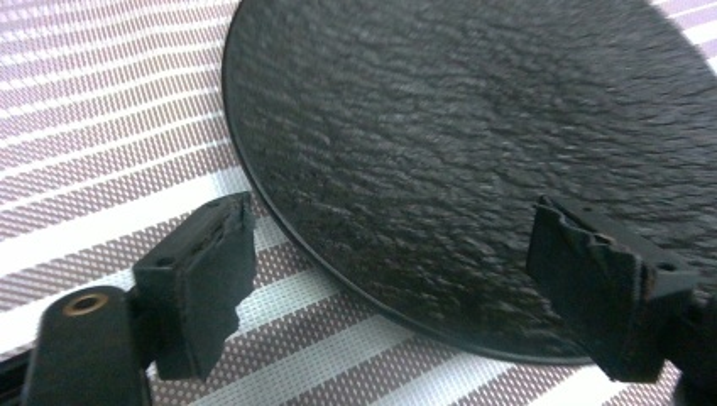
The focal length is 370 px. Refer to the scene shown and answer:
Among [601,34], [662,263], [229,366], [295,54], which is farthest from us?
[601,34]

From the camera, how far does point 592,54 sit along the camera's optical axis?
0.565ft

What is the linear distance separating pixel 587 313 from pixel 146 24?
0.19m

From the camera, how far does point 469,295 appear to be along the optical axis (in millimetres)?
109

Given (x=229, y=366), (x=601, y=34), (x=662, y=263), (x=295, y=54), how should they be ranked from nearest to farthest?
(x=662, y=263) < (x=229, y=366) < (x=295, y=54) < (x=601, y=34)

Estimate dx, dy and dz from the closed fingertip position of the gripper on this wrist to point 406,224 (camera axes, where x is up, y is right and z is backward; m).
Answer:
(0.001, 0.006, -0.007)

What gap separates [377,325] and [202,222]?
0.216ft

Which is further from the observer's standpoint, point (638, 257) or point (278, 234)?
point (278, 234)

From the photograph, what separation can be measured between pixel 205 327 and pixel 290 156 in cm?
6.1

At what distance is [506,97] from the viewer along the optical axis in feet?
0.52

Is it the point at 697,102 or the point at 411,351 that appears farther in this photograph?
the point at 697,102

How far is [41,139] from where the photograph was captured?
12.8cm

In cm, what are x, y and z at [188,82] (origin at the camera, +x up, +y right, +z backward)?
(4.9, -6.9, -14.7)

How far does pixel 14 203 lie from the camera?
118 millimetres

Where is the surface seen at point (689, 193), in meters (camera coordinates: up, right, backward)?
(0.004, 0.127, -0.140)

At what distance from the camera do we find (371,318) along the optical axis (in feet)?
0.39

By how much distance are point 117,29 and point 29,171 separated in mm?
71

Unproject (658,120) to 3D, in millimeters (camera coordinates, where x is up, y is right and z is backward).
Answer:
(36, 130, -157)

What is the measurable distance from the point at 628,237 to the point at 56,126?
17.6 centimetres

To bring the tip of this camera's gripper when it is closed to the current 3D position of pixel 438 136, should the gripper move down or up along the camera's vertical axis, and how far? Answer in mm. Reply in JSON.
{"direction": "up", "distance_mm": 34}

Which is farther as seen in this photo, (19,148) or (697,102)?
(697,102)

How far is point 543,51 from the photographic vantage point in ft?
0.56

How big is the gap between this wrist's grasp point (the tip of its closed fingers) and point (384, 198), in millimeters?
13

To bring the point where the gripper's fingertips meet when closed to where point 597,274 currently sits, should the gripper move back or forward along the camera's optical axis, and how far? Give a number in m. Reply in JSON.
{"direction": "back", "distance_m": 0.042}

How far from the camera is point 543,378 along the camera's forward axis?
119 mm

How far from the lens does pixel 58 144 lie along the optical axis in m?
0.13
